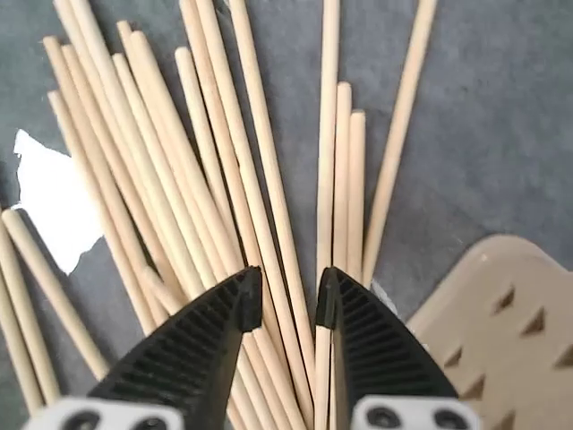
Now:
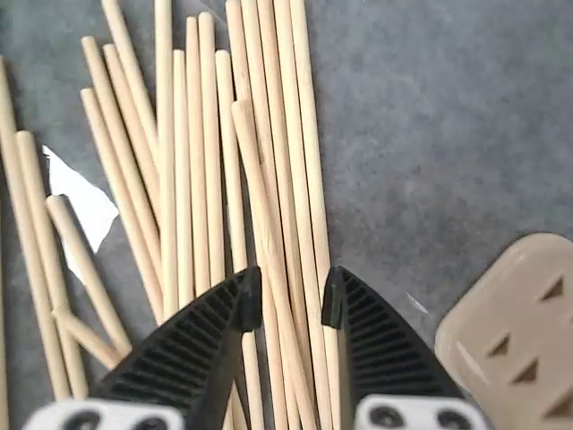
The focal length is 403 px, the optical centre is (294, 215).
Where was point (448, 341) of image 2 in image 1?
hidden
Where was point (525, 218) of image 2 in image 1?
[492, 212]
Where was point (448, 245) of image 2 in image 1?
[414, 242]
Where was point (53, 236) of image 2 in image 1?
[13, 252]
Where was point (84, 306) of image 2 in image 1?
[50, 317]
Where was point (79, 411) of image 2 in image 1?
on the gripper
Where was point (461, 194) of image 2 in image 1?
[425, 191]
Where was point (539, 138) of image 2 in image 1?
[505, 130]
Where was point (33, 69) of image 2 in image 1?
out of view
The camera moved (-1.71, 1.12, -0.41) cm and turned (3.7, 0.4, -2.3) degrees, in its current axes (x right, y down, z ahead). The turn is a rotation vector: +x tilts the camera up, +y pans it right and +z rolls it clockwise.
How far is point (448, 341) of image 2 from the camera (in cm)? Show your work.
Match in image 1: hidden, so can't triangulate
Depth ≈ 16.3 cm
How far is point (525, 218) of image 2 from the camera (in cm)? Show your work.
Match in image 1: (492, 212)
Lens distortion: small
With the camera's turn undone = (492, 212) rotated by (-3.7, -0.4, 2.3) degrees = (488, 246)
Shift in x = 488 - 525 = -37 px
Pixels from centre = 488 - 294 = 194 px
Depth = (focal length × move right - pixels from centre × move ahead) / shift = (403 × (-1.71) - 194 × (-0.41)) / (-37) = (-689.13 - (-79.54)) / (-37) = -609.59 / (-37) = 16.5 cm
